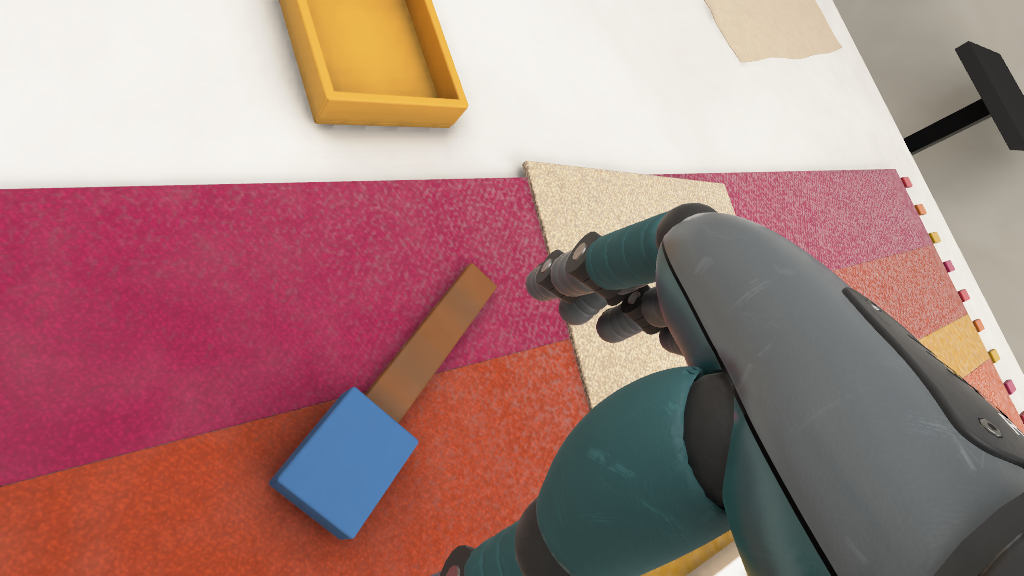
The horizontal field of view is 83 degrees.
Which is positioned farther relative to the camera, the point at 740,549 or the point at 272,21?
the point at 272,21

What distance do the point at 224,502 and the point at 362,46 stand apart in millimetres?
355

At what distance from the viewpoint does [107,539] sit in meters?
0.28

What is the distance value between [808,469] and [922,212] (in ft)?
3.96

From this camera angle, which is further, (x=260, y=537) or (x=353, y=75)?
(x=353, y=75)

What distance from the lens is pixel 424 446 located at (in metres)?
0.38

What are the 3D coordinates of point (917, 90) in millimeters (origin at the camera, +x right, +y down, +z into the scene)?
(1610, -784, 2318)

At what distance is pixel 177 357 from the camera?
0.32 meters

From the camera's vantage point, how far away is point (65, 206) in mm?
317

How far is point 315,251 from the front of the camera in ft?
1.27

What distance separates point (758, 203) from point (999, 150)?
2084mm

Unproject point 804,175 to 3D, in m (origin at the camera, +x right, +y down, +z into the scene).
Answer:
(0.420, -0.162, 0.838)

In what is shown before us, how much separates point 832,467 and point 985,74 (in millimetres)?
2307

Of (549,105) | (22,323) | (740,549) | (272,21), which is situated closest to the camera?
(740,549)

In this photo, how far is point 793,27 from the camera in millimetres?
1057

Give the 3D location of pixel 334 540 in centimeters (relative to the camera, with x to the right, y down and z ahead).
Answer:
(-10.1, 14.3, 33.2)

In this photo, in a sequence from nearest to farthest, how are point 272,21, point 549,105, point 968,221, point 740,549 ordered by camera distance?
point 740,549 → point 272,21 → point 549,105 → point 968,221

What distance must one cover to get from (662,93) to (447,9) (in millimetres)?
299

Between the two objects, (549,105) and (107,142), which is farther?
(549,105)

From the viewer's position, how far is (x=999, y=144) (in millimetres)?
2144

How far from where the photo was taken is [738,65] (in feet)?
2.87

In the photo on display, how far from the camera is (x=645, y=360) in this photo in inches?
20.33

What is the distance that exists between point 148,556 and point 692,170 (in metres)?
0.63
